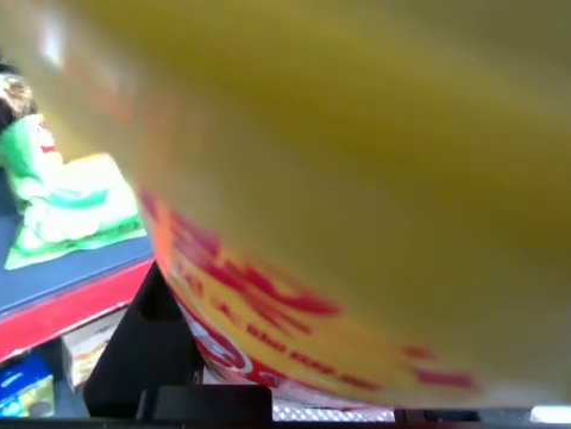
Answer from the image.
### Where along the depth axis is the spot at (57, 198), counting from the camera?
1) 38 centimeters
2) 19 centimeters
1

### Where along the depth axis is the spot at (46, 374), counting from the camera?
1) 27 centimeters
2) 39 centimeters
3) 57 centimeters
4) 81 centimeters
3

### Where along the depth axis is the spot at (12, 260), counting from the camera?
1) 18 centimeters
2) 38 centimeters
2

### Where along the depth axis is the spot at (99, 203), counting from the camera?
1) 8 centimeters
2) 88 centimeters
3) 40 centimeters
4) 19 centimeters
3

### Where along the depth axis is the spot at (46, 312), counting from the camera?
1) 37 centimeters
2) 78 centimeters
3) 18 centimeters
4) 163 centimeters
1

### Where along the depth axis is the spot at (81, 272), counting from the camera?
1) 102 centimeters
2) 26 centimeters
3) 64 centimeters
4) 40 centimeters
4

